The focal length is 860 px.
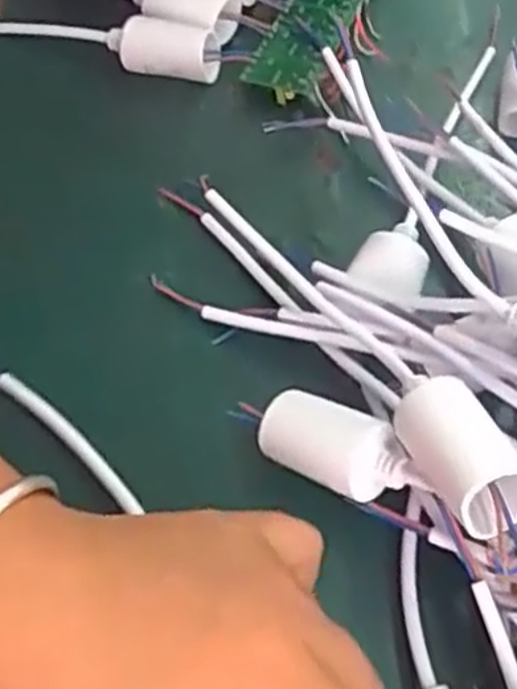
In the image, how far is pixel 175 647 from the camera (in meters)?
0.24

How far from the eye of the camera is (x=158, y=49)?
41.8 cm

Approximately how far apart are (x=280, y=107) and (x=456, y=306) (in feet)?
0.51

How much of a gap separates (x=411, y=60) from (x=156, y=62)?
0.13m

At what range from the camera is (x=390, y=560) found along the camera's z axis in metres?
0.31

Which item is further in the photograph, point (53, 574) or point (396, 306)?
point (396, 306)

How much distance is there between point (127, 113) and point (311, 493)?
216 mm

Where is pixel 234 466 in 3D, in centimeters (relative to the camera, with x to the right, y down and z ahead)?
(-0.7, 4.2, 32.7)

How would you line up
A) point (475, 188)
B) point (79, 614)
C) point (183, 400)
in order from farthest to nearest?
point (475, 188) > point (183, 400) > point (79, 614)

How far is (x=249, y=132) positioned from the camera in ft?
1.34

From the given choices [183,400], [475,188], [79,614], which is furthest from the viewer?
[475,188]

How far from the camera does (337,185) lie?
39.4 cm

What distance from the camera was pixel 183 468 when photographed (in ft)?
1.08

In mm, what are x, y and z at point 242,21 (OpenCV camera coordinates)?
(-9, -168, 429)

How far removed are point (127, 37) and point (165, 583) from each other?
0.909 ft

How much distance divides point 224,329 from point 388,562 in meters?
0.11

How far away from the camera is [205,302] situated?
365 mm

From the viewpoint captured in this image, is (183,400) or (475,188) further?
(475,188)

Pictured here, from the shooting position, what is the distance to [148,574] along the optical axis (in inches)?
10.07

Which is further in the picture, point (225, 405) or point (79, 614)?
point (225, 405)

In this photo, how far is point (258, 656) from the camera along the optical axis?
9.47 inches

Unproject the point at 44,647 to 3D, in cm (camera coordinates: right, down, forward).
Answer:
(-5.2, 7.4, 24.1)
